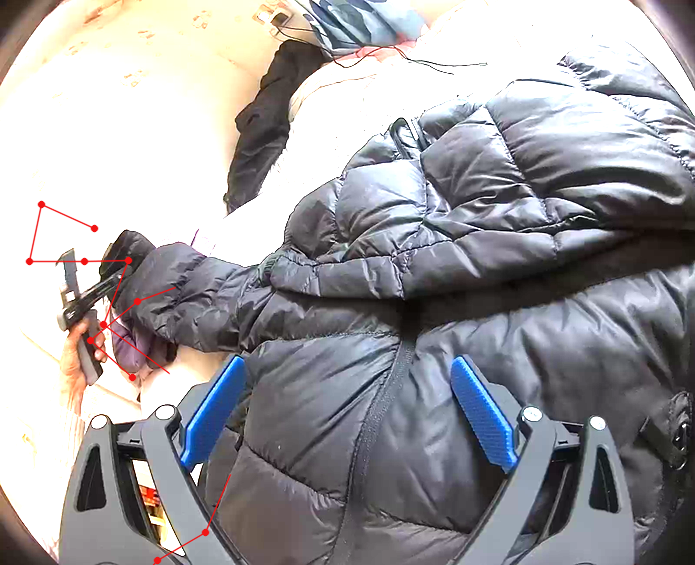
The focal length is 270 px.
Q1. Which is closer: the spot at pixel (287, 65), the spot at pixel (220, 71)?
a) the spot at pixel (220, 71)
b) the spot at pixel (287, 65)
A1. b)

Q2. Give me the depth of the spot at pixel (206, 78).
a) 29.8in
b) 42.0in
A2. a)

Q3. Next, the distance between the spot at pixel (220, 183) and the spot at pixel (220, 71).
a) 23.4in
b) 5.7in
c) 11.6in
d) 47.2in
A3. a)

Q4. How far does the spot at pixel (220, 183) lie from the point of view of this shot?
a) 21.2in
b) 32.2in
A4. b)

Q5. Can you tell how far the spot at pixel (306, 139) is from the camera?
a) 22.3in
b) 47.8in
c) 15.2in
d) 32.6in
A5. a)

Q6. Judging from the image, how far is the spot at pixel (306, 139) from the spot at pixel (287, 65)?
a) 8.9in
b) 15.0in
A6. b)

